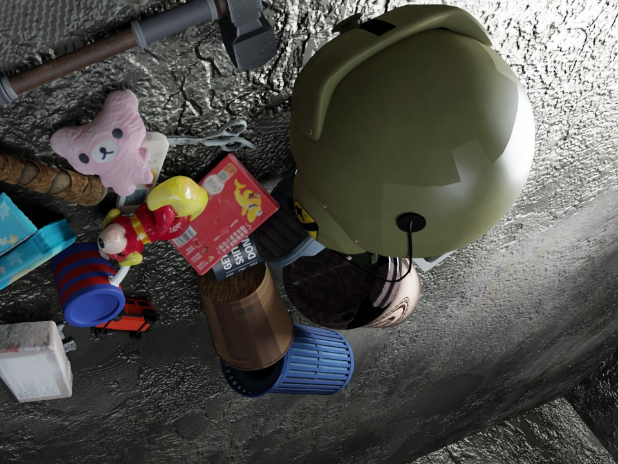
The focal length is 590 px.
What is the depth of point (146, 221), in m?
0.653
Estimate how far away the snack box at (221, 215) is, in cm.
72.8
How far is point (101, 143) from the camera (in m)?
0.564
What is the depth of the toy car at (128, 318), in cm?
84.5
